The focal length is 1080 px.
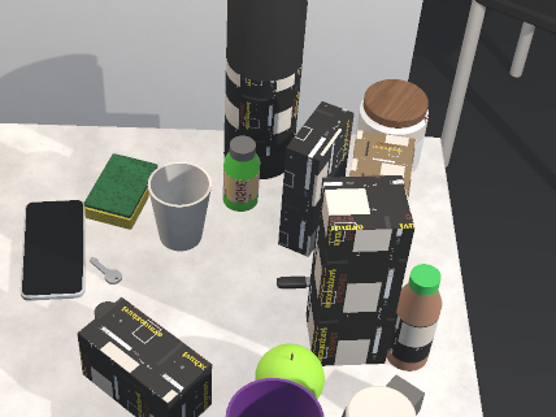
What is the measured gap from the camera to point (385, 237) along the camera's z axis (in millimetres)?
999

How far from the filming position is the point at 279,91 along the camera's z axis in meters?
1.232

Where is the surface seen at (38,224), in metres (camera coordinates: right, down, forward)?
(-0.280, 0.018, 1.247)

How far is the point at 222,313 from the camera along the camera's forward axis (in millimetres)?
1182

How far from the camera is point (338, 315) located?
1078 mm

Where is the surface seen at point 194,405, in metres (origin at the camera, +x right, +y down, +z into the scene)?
(-0.083, 0.196, 1.064)

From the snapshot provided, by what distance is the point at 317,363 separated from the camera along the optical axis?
1.077m

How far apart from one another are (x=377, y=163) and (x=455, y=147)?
1.254 m

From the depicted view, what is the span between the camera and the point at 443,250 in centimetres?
126.5

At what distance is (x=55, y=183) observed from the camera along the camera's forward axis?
4.281ft

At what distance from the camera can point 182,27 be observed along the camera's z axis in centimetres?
166.7

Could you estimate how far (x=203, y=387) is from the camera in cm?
105.9

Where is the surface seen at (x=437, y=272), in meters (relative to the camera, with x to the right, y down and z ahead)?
(0.156, 0.063, 1.069)
